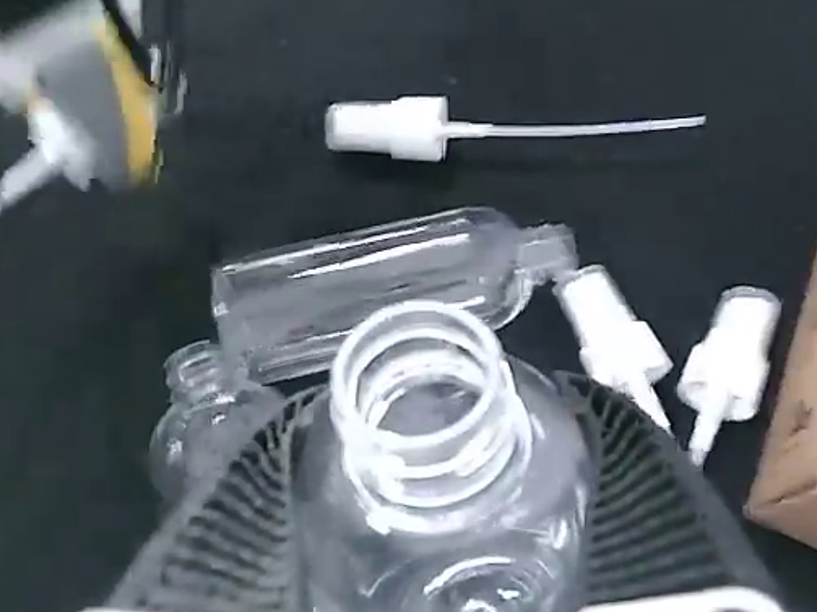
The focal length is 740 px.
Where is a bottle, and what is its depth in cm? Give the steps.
Location: (288, 302)
Edge pixels: (219, 328), (573, 245)
Size in the image = √((573 - 219)² + (328 - 245)²) = 364 px
Real size ≈ 12.0 cm
Distance from the camera = focal length · real size / size in the image = 740 · 12.0 / 364 = 24.4 cm
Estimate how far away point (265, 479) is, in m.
0.105
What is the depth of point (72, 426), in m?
0.238
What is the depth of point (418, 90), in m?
0.291
